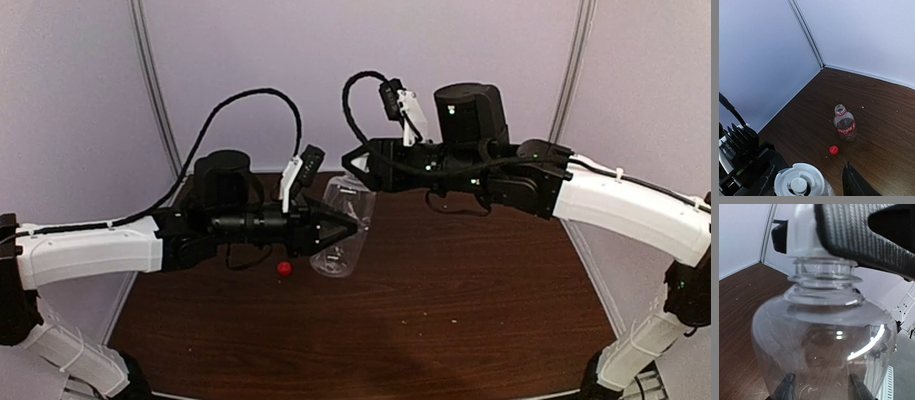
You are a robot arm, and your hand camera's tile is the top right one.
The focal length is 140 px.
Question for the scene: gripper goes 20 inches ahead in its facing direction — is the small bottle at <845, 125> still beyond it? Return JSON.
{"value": false}
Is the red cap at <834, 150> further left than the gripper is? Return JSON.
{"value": false}
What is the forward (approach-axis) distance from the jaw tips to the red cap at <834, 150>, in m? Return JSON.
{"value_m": 0.268}
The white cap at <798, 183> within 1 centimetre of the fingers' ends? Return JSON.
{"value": false}
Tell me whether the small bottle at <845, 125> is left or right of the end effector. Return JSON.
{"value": "right"}
